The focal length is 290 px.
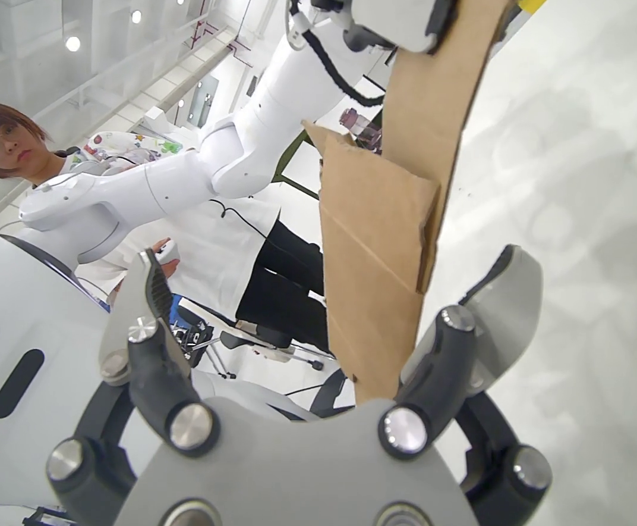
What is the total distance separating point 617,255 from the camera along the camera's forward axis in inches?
7.97

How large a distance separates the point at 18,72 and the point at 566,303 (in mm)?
5571

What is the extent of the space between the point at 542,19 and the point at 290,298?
0.776 m

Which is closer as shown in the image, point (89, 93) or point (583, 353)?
point (583, 353)

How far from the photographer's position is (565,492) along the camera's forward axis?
0.628 feet

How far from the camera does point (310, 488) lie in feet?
0.178

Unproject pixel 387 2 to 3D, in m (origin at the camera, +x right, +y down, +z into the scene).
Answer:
(0.022, -0.082, 0.077)

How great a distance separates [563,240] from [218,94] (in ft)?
20.364

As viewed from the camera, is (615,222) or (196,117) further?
(196,117)

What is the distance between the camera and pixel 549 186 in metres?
0.265

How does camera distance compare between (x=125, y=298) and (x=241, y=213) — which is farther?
(x=241, y=213)

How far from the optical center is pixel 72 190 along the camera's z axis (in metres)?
0.393

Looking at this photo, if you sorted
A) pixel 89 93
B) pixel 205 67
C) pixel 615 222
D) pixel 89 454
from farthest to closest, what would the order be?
pixel 205 67
pixel 89 93
pixel 615 222
pixel 89 454

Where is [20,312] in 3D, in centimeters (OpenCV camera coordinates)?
(-31.9, 5.6, 28.4)

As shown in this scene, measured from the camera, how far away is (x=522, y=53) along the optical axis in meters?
0.332

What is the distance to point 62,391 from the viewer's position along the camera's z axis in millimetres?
302

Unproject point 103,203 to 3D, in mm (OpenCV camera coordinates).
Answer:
(-338, -94, 420)

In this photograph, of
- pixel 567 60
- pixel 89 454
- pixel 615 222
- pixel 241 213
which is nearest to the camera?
pixel 89 454

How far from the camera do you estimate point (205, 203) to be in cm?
76.6

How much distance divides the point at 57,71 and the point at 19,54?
0.540 metres

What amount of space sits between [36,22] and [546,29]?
5.450m

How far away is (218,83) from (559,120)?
6.213 meters

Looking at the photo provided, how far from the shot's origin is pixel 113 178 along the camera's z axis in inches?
16.78
